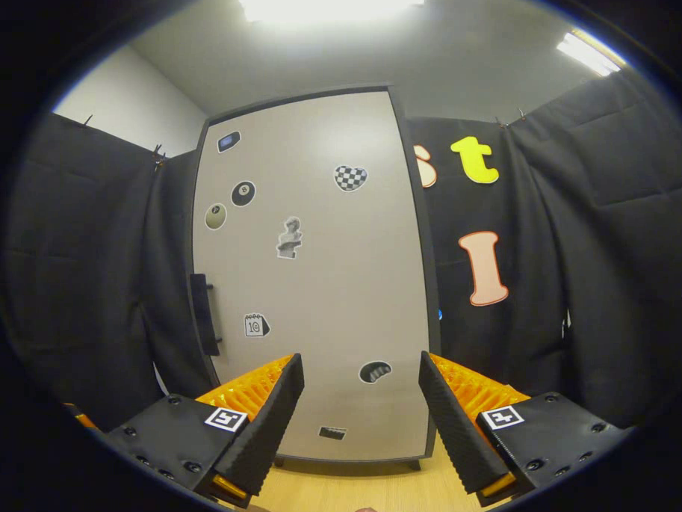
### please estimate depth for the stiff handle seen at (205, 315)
31.1 cm

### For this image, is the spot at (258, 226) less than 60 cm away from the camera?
Yes

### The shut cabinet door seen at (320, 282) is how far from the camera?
31.9 cm

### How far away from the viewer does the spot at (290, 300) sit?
32.4 cm

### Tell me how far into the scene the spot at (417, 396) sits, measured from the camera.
29.1 cm

